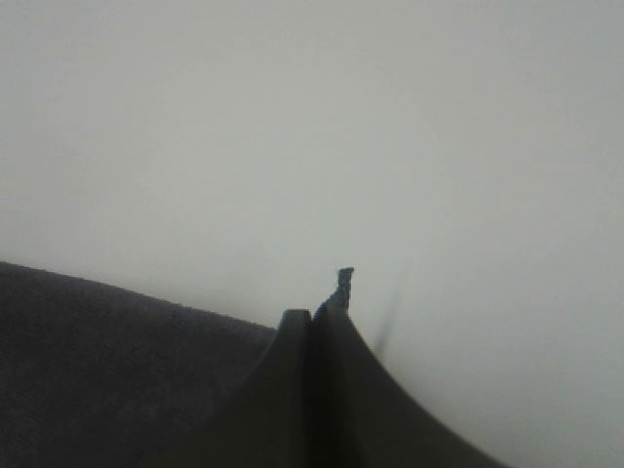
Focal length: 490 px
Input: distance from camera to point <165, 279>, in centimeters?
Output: Point <165, 279> has a depth from the camera of 18.2 centimeters.
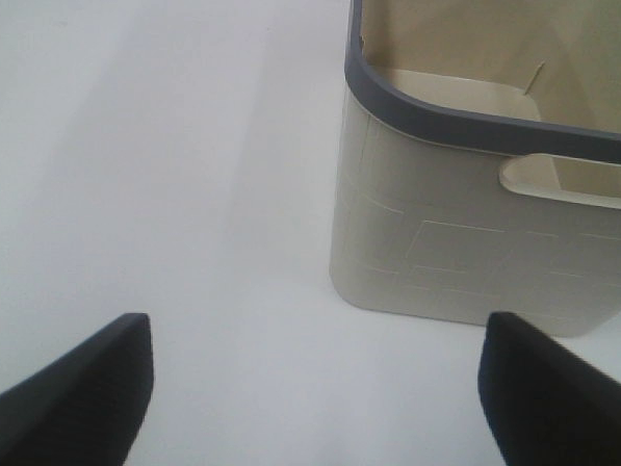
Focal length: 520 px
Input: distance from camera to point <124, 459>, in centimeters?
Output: Point <124, 459> has a depth from the camera of 10.3 centimeters.
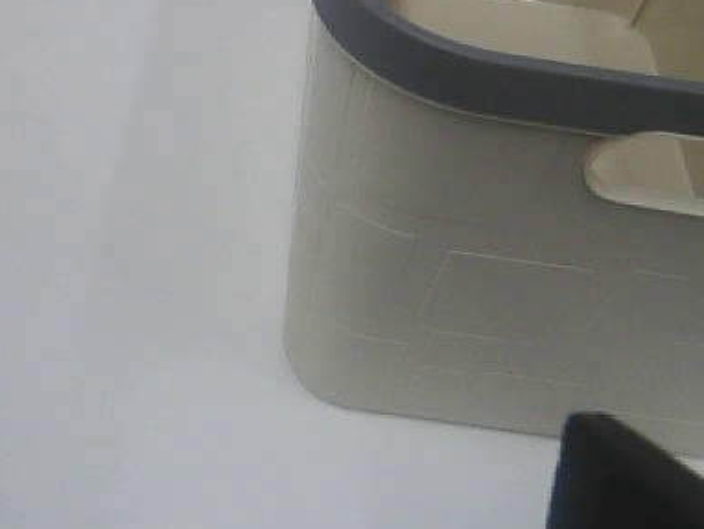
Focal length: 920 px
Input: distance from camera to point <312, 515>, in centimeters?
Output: Point <312, 515> has a depth from the camera of 36.8 centimeters.
